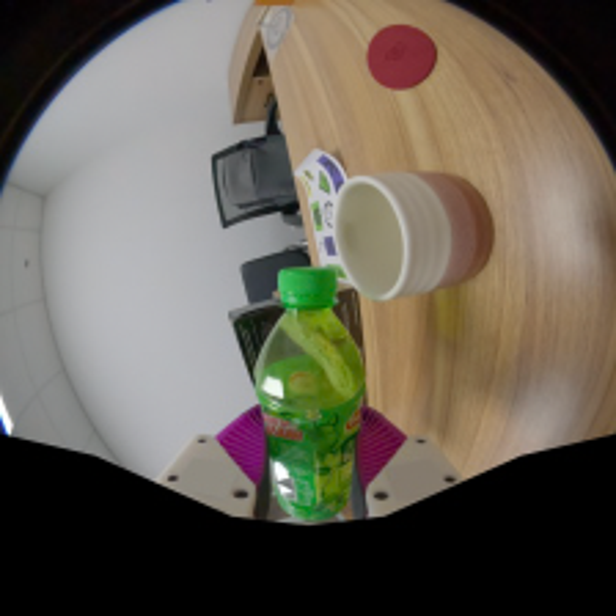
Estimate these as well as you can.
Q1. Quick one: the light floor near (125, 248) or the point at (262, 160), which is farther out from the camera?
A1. the light floor near (125, 248)

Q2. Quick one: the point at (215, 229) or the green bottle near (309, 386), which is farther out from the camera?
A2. the point at (215, 229)

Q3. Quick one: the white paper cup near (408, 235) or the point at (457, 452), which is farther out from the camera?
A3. the point at (457, 452)

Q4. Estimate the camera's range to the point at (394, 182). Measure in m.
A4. 0.102m

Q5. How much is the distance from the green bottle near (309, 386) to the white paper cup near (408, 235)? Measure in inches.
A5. 3.0in

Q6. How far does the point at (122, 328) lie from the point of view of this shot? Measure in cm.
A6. 124.6cm

